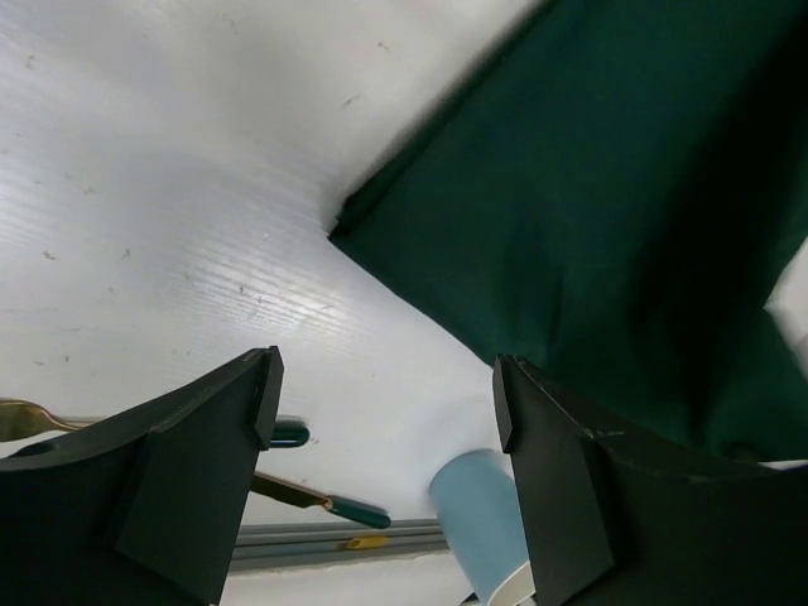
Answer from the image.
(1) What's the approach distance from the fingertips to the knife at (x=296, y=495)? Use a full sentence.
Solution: The approach depth from the fingertips to the knife at (x=296, y=495) is about 0.034 metres.
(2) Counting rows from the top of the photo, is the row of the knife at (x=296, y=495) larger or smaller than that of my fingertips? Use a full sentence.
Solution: The row number is larger for the knife at (x=296, y=495).
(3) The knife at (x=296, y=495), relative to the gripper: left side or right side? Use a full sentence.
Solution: Measured against the claw, the knife at (x=296, y=495) lies left.
